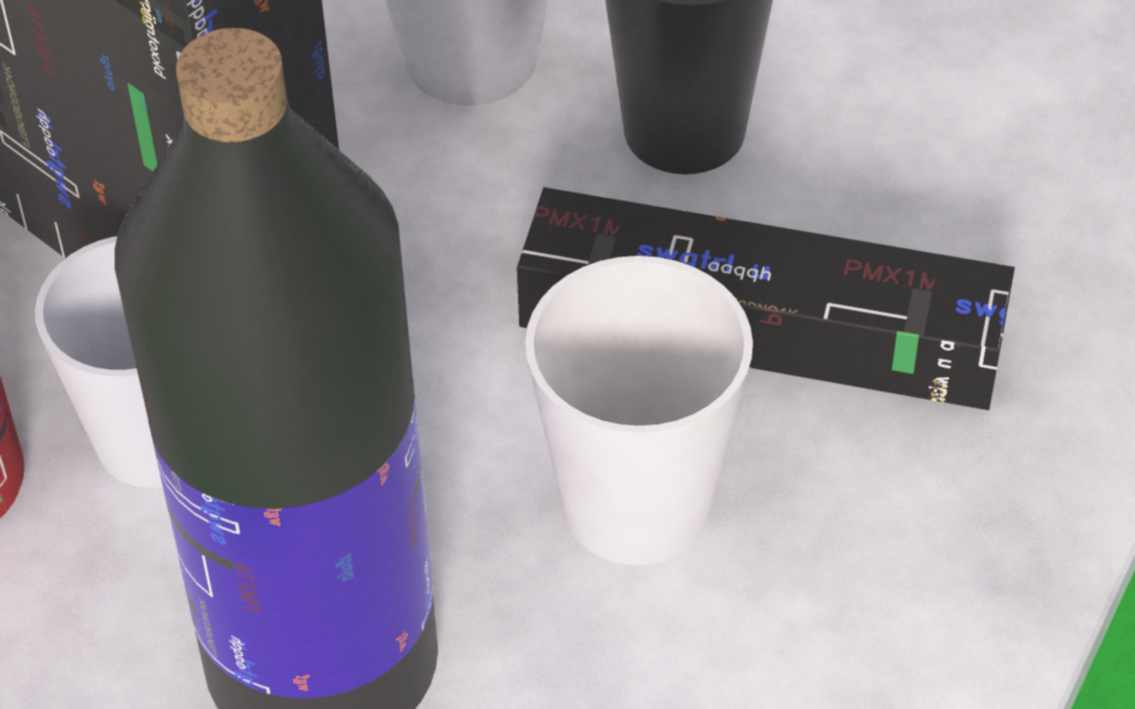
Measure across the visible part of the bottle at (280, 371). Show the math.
True size: about 8.5 cm
Opposite edges: (140, 385), (411, 359)
Size in the image = sqrt((411 - 140)^2 + (385 - 359)^2) = 272 px
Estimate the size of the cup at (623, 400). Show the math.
True size: about 11.8 cm
Opposite edges: (585, 546), (661, 258)
Size in the image = sqrt((661 - 585)^2 + (546 - 258)^2) = 298 px
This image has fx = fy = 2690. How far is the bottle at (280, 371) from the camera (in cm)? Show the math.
Depth = focal length * true size / size in the image = 2690 * 8.5 / 272 = 84.1 cm
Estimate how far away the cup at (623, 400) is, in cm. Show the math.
Depth = focal length * true size / size in the image = 2690 * 11.8 / 298 = 106.5 cm
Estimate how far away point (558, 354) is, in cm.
100.3
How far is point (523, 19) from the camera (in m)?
1.147
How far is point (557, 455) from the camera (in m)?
0.991
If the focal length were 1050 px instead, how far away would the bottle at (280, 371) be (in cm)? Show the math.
Depth = focal length * true size / size in the image = 1050 * 8.5 / 272 = 32.8 cm
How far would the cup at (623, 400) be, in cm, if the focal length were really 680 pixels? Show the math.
Depth = focal length * true size / size in the image = 680 * 11.8 / 298 = 26.9 cm
